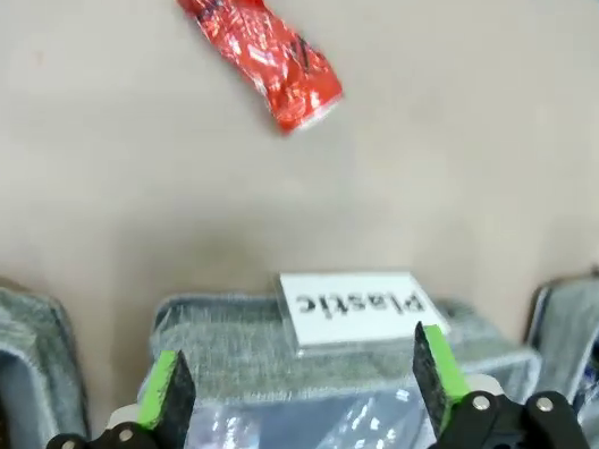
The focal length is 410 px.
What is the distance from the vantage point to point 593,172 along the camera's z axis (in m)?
0.390

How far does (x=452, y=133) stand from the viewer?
32.6 cm

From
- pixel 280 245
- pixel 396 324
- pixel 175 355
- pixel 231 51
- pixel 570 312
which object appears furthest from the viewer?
pixel 570 312

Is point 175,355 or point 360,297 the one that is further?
point 360,297

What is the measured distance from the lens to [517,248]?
14.52 inches

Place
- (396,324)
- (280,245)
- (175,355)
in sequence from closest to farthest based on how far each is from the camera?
(175,355)
(396,324)
(280,245)

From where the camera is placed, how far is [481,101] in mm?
330

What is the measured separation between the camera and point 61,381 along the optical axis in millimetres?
230

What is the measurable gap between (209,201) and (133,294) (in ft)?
0.287

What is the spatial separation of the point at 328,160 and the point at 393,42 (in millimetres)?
110

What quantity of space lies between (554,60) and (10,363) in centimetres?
57.1

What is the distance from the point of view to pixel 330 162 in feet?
0.989

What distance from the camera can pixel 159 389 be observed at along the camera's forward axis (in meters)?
0.117

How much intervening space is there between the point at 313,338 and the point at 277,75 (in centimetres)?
16.3

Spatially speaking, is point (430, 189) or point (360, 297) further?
point (430, 189)

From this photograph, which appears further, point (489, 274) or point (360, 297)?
point (489, 274)

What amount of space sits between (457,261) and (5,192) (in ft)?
1.215

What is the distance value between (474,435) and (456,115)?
295 millimetres

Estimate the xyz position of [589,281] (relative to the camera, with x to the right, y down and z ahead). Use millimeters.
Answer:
(338, 63, 394)

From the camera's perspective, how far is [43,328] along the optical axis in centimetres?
23.7

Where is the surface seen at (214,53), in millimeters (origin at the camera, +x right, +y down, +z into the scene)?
(-57, -118, 265)

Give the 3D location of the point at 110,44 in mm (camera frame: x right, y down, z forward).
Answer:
(-128, -124, 244)

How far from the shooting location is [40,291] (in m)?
0.258
